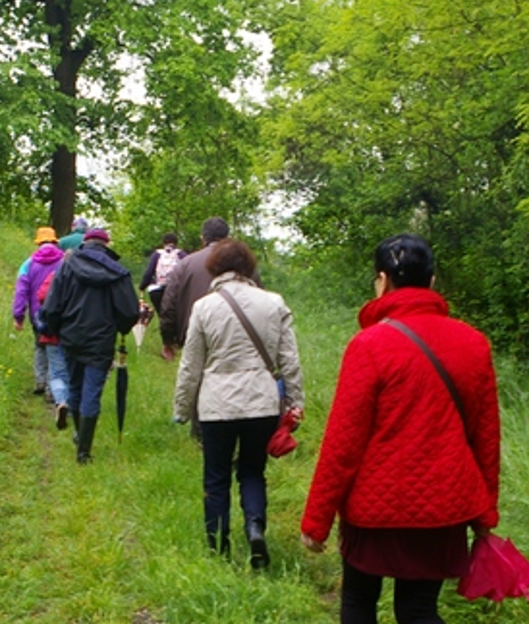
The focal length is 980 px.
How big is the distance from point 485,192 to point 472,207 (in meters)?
0.40

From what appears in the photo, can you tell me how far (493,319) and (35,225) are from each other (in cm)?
1521

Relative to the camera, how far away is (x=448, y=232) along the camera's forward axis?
1477 centimetres

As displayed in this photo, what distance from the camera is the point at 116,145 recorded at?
24.1 m

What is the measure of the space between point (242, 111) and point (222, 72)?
3.08 m

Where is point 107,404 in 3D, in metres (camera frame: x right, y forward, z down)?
(-1.56, 9.74, 0.91)

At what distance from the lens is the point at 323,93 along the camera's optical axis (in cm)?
1445

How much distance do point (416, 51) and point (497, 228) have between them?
2844 mm

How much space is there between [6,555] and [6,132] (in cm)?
1582

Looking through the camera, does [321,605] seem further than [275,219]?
No

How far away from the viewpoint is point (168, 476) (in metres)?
7.03

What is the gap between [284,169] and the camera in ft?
62.7

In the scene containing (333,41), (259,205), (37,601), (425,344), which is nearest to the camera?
(425,344)

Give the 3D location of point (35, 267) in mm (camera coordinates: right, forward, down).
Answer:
(-2277, 9661, -442)

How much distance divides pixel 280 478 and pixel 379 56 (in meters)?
7.17

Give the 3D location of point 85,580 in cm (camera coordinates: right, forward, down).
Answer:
(-94, 523, 140)

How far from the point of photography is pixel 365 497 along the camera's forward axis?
354cm

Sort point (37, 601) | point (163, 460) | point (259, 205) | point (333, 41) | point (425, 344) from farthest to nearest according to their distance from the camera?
point (259, 205)
point (333, 41)
point (163, 460)
point (37, 601)
point (425, 344)

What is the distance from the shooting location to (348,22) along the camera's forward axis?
37.2 feet

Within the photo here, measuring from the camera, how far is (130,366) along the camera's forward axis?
1191 cm

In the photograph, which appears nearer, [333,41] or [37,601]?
[37,601]

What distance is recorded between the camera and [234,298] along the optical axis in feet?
18.0

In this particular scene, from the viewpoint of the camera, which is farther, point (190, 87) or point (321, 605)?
point (190, 87)
